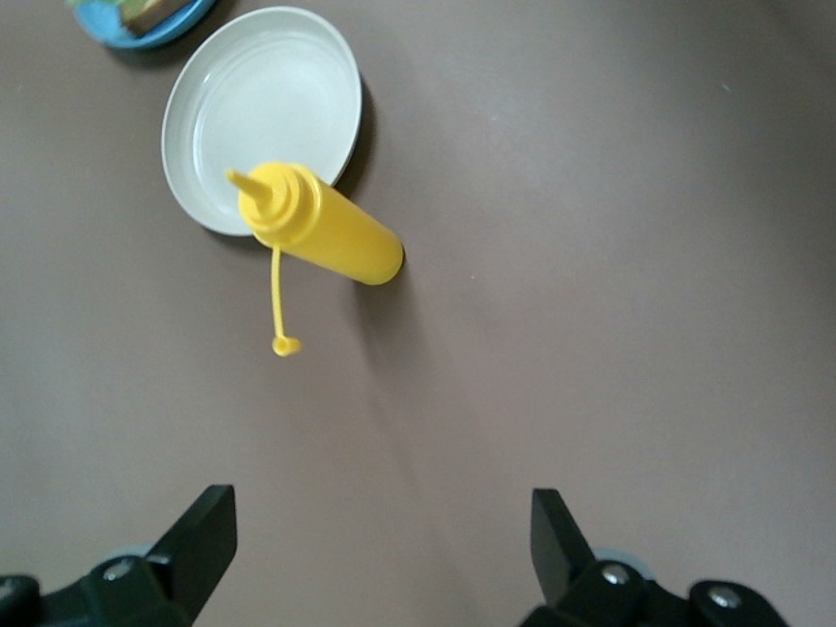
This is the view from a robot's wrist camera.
Q1. Align with the beige-white plate seen at (261,111): left or right? Tell me briefly.
A1. left

Q2. Align with the yellow squeeze bottle seen at (327,234): left or right? Tell me briefly.
A2. left

Q3. Would the hand remain short of the beige-white plate seen at (261,111) following a 0.2 m forward move along its axis? Return a boolean.
A3. true

